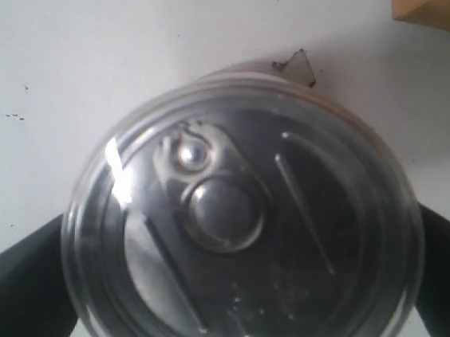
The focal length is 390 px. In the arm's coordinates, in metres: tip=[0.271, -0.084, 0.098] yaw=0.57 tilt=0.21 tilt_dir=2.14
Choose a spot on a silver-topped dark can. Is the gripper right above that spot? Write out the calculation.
Silver-topped dark can: pixel (242, 218)
Spot straight below the gripper: (245, 232)
Gap right in the picture: about -0.001 m
Gap up in the picture: about 0.019 m
Picture right, in the arm's axes = (cos(yaw), sin(yaw)) = (cos(0.57), sin(0.57)) = (0.842, 0.540)
Picture up, in the arm's axes = (-sin(yaw), cos(yaw)) = (-0.540, 0.842)
Move = gap right * picture right + gap up * picture up = -0.001 * (0.842, 0.540) + 0.019 * (-0.540, 0.842) = (-0.011, 0.015) m
Target = tip + move = (0.271, -0.084) + (-0.011, 0.015) = (0.260, -0.069) m
Distance to move = sqrt((-0.011)^2 + 0.015^2) = 0.019 m
Lined up (within 0.02 m)? 0.019 < 0.02, so yes
